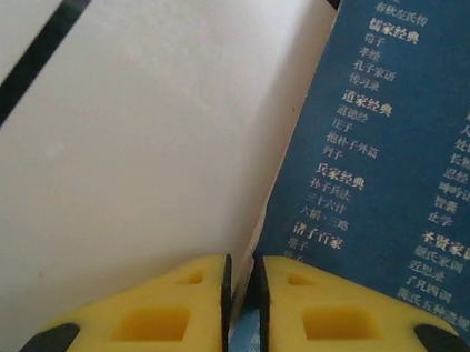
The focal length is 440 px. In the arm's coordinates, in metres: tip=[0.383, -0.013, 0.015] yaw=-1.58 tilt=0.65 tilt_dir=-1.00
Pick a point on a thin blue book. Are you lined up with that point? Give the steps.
Thin blue book: at (437, 179)
Spot straight below the gripper: (244, 277)
Gap right in the image ≈ 0.030 m
Gap up in the image ≈ 0.022 m
Image right, in the arm's axes = (cos(yaw), sin(yaw)) = (cos(-1.58), sin(-1.58)) = (-0.009, -1.000)
Image up, in the arm's axes = (-sin(yaw), cos(yaw)) = (1.000, -0.009)
Move = gap right × image right + gap up × image up = 0.030 × (-0.009, -1.000) + 0.022 × (1.000, -0.009) = (0.022, -0.030) m
Goal = tip + move = (0.383, -0.013) + (0.022, -0.030) = (0.405, -0.043) m
Length of the move = √(0.022² + (-0.030)²) = 0.037 m
Lined up (within 0.02 m)? 0.037 ≥ 0.02, so no
